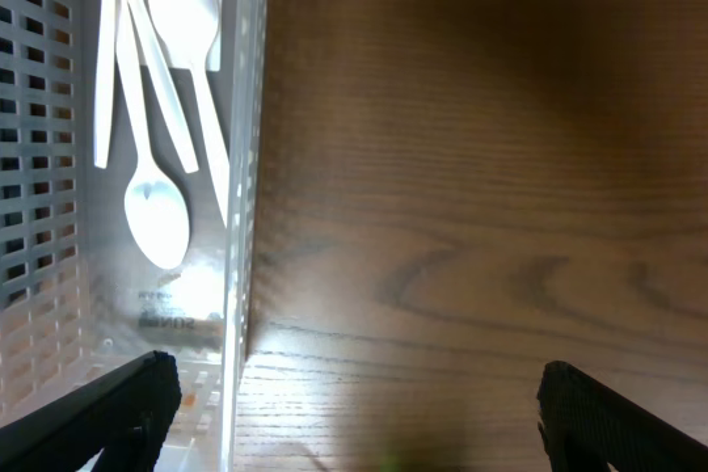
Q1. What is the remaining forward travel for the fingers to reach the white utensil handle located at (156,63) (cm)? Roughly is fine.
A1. 19 cm.

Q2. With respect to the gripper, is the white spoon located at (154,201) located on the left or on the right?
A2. Left.

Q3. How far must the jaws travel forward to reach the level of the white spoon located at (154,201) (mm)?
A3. 170 mm.

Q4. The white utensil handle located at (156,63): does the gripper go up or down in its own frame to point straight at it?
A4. Up.

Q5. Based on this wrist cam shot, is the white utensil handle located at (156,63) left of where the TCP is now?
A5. Yes.

